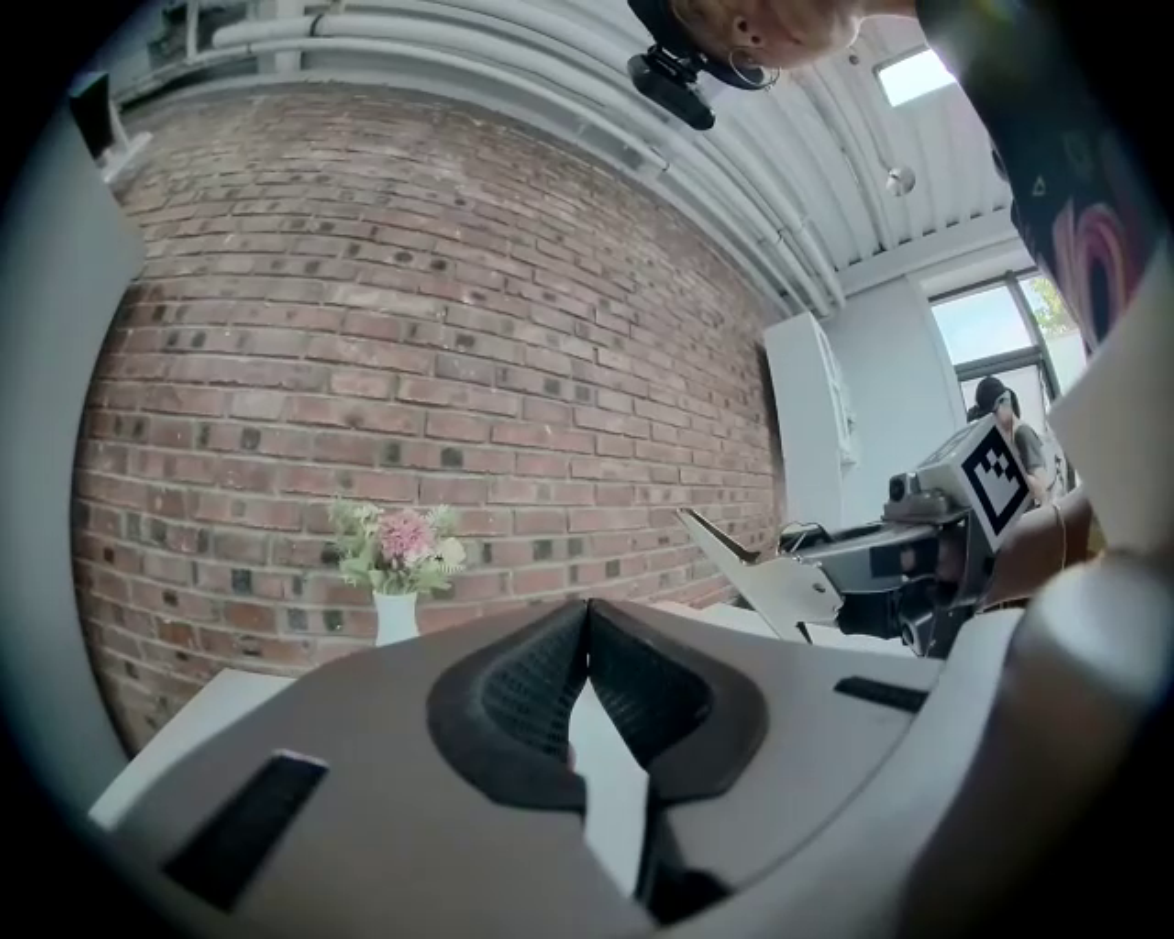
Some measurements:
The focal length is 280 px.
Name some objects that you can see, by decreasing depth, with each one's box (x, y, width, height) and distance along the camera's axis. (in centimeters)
white cabinet: [765, 314, 95, 216]; 103.0 cm
white flower vase: [374, 592, 46, 55]; 29.7 cm
pink and white bouquet: [332, 501, 134, 93]; 29.6 cm

